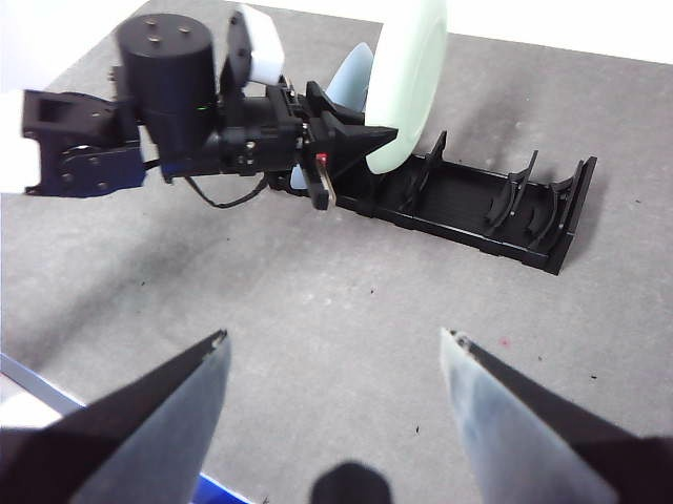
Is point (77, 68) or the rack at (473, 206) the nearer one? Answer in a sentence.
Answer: The rack at (473, 206) is closer to the camera.
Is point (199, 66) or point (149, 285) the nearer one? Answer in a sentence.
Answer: Point (199, 66) is closer to the camera.
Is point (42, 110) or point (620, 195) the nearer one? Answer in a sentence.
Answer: Point (42, 110) is closer to the camera.
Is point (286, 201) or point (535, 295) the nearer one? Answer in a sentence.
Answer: Point (535, 295) is closer to the camera.
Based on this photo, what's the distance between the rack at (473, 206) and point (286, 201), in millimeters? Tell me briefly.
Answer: Looks like 253 mm.
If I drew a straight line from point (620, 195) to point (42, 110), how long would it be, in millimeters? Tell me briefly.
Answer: Roughly 615 mm in a straight line.
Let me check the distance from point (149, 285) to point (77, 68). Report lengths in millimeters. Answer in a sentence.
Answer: That's roughly 549 mm.
